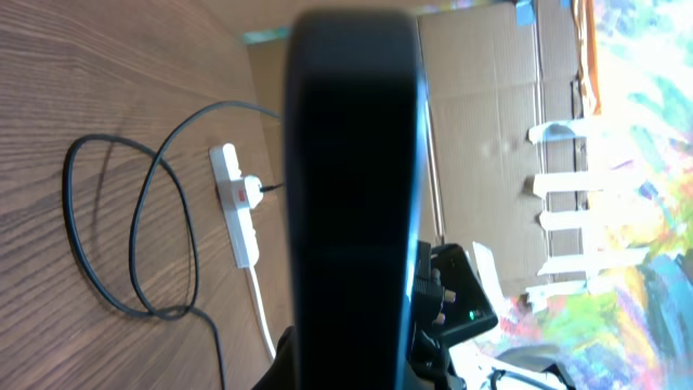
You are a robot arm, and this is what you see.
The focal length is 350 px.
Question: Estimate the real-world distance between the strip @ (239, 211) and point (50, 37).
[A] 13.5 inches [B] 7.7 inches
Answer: A

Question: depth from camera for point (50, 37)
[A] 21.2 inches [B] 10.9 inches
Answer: B

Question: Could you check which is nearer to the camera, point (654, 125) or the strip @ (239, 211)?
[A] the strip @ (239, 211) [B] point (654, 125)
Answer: A

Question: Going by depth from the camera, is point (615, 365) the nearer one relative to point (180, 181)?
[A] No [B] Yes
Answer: A

